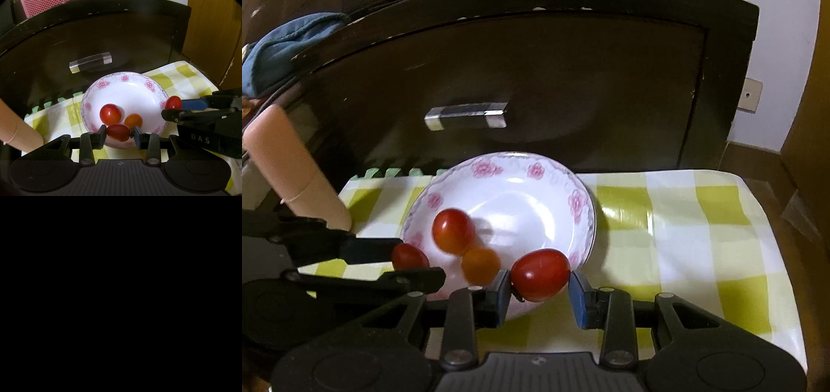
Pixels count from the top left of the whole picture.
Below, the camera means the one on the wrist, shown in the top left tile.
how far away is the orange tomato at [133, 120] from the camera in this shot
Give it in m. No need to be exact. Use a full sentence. From where the picture was taken, the orange tomato at [133, 120] is about 0.20 metres away.
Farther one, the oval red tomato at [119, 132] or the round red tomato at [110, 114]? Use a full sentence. Between the oval red tomato at [119, 132] and the round red tomato at [110, 114], the one lying at greater depth is the round red tomato.
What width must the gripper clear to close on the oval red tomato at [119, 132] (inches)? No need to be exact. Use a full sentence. The true width of the oval red tomato at [119, 132] is 1 inch.
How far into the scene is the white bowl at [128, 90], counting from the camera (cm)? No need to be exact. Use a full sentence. The camera sees the white bowl at [128, 90] at a depth of 28 centimetres.
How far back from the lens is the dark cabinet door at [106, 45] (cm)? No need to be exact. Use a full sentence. The z-distance from the camera to the dark cabinet door at [106, 45] is 22 centimetres.
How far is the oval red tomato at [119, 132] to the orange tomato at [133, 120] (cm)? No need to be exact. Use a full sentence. The vector from the oval red tomato at [119, 132] to the orange tomato at [133, 120] has a length of 7 centimetres.
